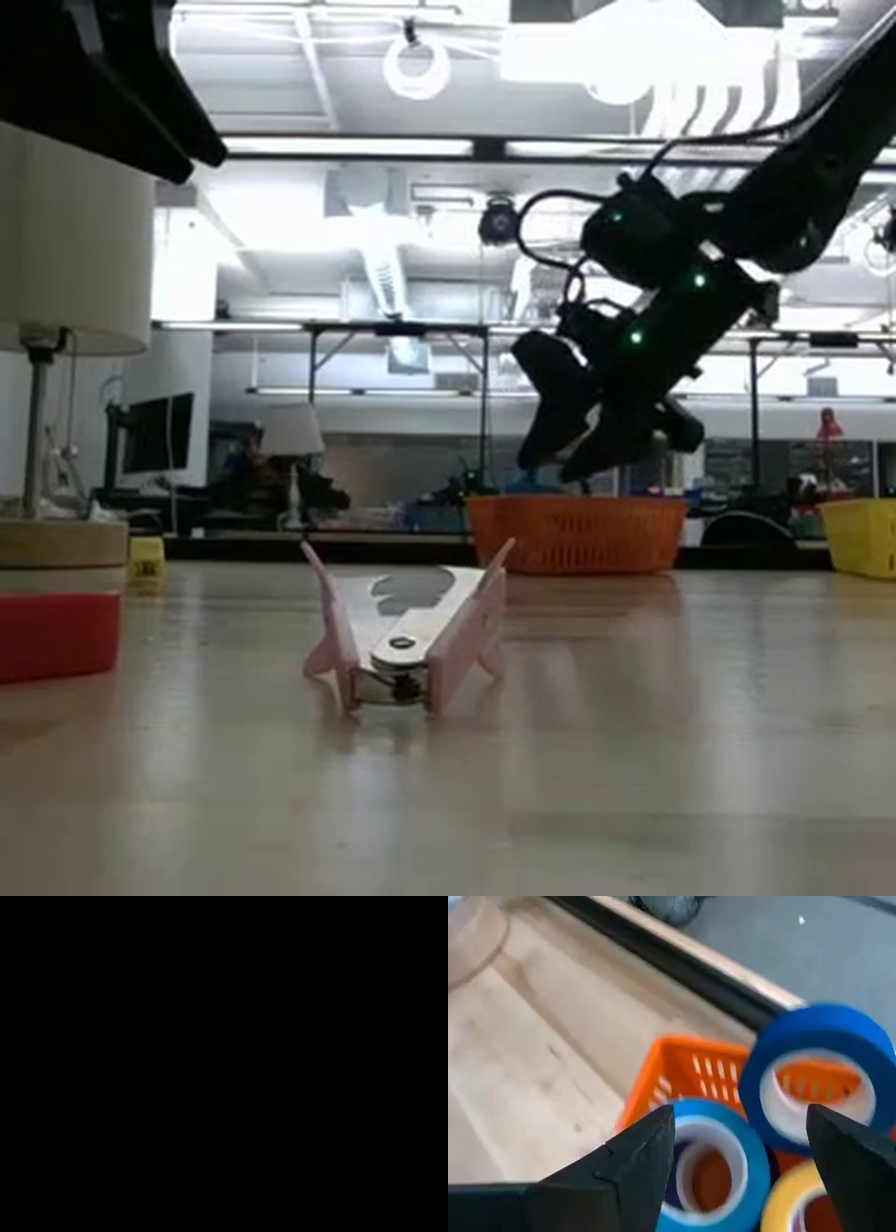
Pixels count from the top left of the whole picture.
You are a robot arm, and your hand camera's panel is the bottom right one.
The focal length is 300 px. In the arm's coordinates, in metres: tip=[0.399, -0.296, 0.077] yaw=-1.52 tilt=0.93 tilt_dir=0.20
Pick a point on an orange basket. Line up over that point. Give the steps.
Orange basket: pixel (693, 1068)
Where the gripper would land: (754, 1138)
Error right in the image ≈ -0.030 m
Error up in the image ≈ 0.041 m
Image right, in the arm's axes = (cos(yaw), sin(yaw)) = (cos(-1.52), sin(-1.52)) = (0.051, -0.999)
Image up, in the arm's axes = (-sin(yaw), cos(yaw)) = (0.999, 0.051)
Move = error right * image right + error up * image up = -0.030 * (0.051, -0.999) + 0.041 * (0.999, 0.051) = (0.039, 0.032) m
Goal = tip + move = (0.399, -0.296) + (0.039, 0.032) = (0.438, -0.264) m
Distance to move = sqrt(0.039^2 + 0.032^2) = 0.050 m
Lined up already (within 0.02 m)? 0.050 >= 0.02, so no
